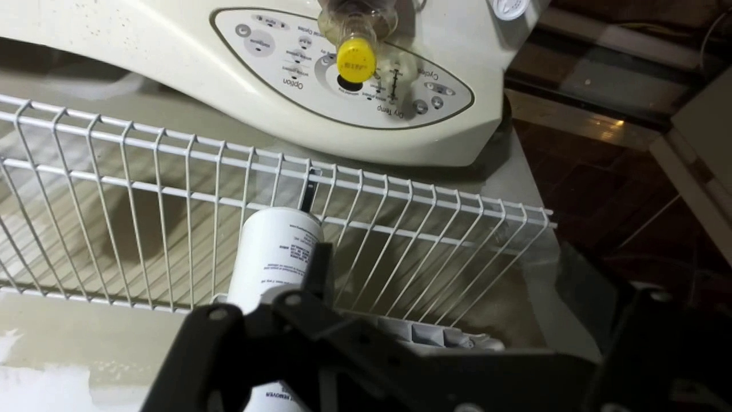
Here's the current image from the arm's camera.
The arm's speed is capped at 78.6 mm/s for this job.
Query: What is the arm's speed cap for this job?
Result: The arm's speed is capped at 78.6 mm/s.
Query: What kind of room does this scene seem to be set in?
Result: It looks like a laundry area.
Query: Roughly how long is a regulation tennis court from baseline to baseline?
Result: A regulation tennis court is about 23.8 metres long.
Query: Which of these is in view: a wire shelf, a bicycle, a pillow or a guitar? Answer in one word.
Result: Shelf
Query: In this picture, how far from the camera is point column 234, row 280?
Result: around 373mm
Query: What distance is the point at pixel column 278, row 252 from the camera at?
Result: around 363mm
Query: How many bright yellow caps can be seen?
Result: Just one
